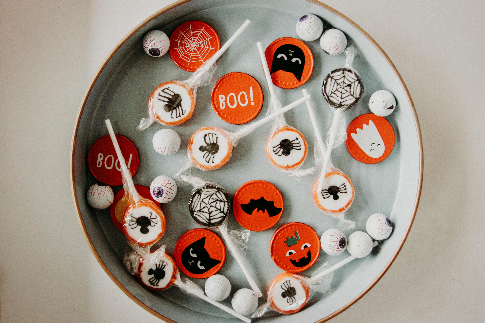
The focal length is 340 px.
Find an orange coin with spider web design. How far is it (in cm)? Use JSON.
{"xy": [193, 44], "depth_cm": 24.7}
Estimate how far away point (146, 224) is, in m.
0.238
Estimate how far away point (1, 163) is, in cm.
25.4
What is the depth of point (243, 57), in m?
0.252
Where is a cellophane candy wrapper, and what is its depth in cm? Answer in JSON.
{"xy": [331, 168], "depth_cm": 25.2}
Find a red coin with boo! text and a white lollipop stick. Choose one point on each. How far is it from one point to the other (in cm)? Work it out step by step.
Red coin with boo! text: pixel (110, 160), depth ≈ 24.3 cm
White lollipop stick: pixel (122, 163), depth ≈ 23.8 cm
Offset across the image ≈ 1.1 cm
Depth offset = 24.3 − 23.8 = 0.5 cm
Straight-line distance = √(offset across the image² + depth offset²) = √(1.1² + 0.5²) = 1.2 cm
